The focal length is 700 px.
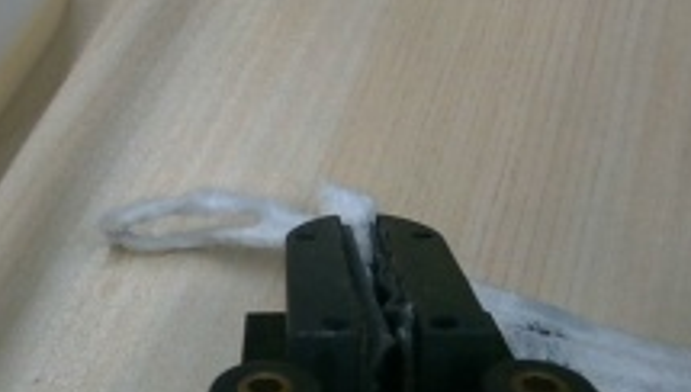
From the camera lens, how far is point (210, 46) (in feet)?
0.432

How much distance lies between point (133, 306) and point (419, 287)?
0.051 m

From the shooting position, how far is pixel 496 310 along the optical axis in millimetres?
103

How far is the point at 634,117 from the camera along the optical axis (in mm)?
140

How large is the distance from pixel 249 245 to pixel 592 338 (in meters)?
0.055

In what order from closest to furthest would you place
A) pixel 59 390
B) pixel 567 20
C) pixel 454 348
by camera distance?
pixel 454 348, pixel 59 390, pixel 567 20

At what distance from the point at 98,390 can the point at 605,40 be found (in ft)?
0.387

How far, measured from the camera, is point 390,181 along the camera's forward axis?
125 millimetres

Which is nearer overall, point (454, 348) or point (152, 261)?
point (454, 348)

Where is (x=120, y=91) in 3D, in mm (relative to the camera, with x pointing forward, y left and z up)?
(124, 41, 19)

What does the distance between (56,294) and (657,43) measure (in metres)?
0.126

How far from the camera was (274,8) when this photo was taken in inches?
5.42

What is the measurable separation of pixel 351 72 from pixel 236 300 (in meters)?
0.050

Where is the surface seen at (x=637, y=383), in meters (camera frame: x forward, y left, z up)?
(0.099, -0.041, -0.026)

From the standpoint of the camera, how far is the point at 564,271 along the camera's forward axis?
0.123 m

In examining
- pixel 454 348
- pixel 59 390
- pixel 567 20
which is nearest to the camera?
pixel 454 348

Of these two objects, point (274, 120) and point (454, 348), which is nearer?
point (454, 348)

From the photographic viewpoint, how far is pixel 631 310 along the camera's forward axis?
12.2 cm

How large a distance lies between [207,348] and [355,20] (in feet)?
0.231

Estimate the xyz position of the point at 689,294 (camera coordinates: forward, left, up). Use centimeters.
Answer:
(12.5, -6.0, -1.7)

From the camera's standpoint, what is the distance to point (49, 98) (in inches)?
4.78

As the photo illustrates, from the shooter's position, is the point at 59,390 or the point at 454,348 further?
the point at 59,390

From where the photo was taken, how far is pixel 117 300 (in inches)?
4.25
